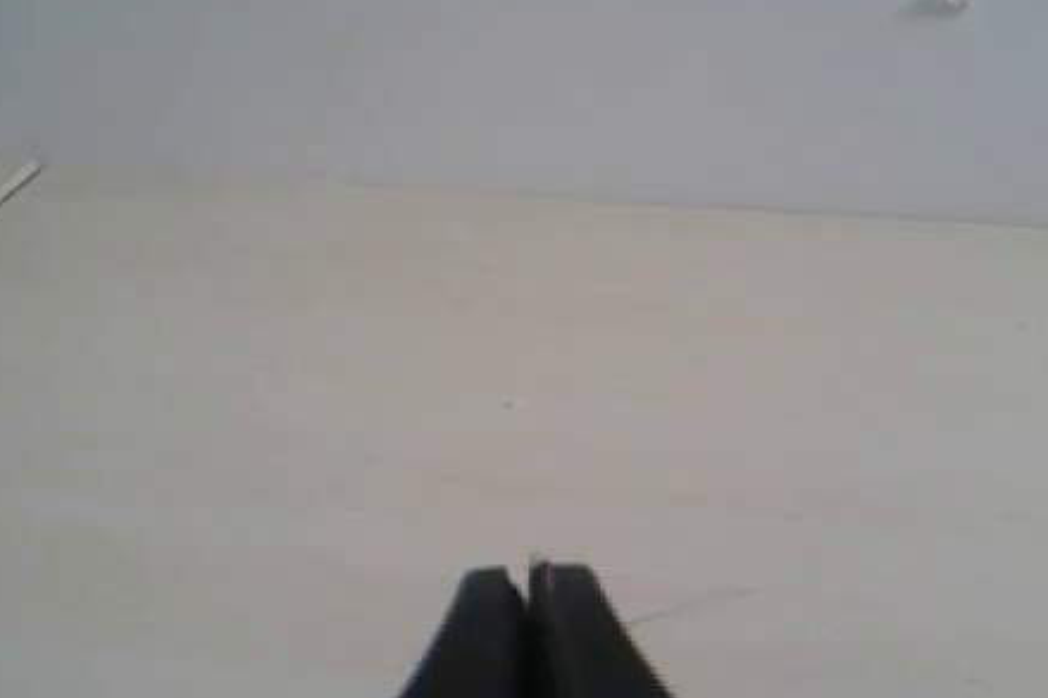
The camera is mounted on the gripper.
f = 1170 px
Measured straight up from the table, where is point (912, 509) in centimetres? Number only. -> 0.0
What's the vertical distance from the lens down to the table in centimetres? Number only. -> 28.9
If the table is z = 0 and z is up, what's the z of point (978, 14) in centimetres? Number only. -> 12.3
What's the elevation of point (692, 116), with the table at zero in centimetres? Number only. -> 5.8
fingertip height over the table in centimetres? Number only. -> 20.1
